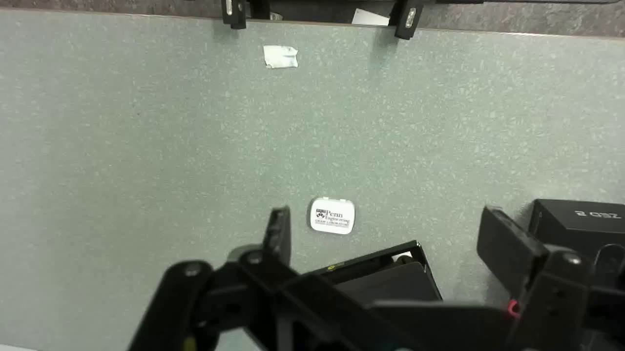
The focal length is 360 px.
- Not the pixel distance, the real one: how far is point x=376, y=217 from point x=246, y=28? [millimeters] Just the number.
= 295
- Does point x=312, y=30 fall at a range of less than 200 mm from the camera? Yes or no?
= no
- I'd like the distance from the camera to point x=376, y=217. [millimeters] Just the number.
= 494
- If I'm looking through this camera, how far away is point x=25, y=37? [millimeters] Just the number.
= 470
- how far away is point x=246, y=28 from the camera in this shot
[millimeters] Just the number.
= 426
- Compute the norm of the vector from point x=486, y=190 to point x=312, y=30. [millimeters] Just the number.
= 294
